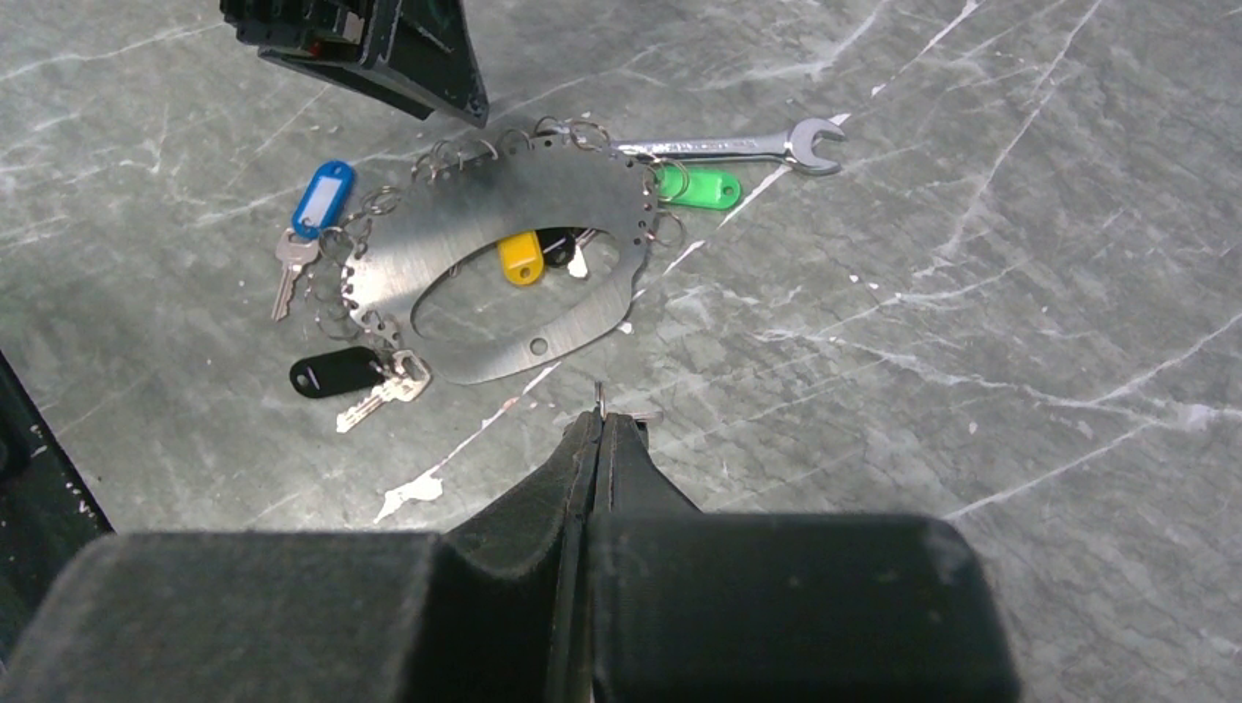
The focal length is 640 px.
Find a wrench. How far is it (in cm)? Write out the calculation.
Location: (787, 147)
Edges: (614, 147), (812, 147)
Span in pixels = 812 - 614 = 198 px
Physical span ≈ 10.8 cm
Distance from the camera = focal length × physical span / span in pixels = 640 × 10.8 / 198 = 34.9 cm
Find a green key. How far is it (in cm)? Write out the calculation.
Location: (714, 194)
Edges: (659, 184), (739, 192)
Span in pixels = √((739 - 659)² + (192 - 184)²) = 80 px
Physical span ≈ 4.3 cm
Distance from the camera = focal length × physical span / span in pixels = 640 × 4.3 / 80 = 34.4 cm
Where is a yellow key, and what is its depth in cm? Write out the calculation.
Location: (519, 249)
Edges: (515, 234), (528, 282)
Span in pixels = √((528 - 515)² + (282 - 234)²) = 50 px
Physical span ≈ 2.6 cm
Distance from the camera = focal length × physical span / span in pixels = 640 × 2.6 / 50 = 33.3 cm
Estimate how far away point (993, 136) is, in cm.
35.0
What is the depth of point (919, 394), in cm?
31.4
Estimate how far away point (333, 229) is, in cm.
34.6
